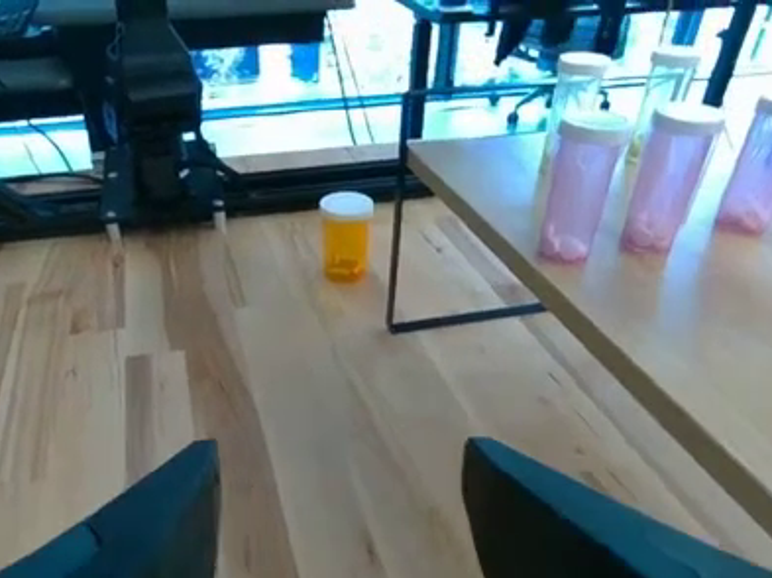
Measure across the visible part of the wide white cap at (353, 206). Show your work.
True size ≈ 4.4 cm
Edges: (321, 206), (374, 206)
Size in pixels = 374 - 321 = 53 px
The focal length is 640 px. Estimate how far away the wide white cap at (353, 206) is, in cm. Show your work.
Distance = focal length * true size / size in pixels = 640 * 4.4 / 53 = 53.1 cm
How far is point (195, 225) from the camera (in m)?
0.65
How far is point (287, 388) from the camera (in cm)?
44.2
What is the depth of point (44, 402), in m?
0.43
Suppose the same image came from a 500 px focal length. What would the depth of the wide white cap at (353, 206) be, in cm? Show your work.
Distance = focal length * true size / size in pixels = 500 * 4.4 / 53 = 41.5 cm
